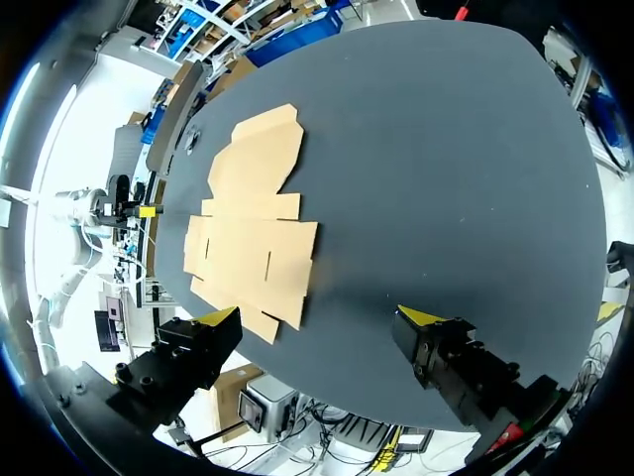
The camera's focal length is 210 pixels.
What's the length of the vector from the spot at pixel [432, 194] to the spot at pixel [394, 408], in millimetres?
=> Around 253 millimetres, point to point.
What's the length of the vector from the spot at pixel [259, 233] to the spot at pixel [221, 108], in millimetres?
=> Around 489 millimetres, point to point.
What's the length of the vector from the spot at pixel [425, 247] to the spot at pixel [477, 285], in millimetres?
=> Around 71 millimetres, point to point.
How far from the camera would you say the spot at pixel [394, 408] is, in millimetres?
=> Roughly 177 millimetres.
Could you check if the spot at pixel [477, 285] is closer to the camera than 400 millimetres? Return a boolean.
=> true
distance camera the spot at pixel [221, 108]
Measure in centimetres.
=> It's about 50.8 centimetres away.
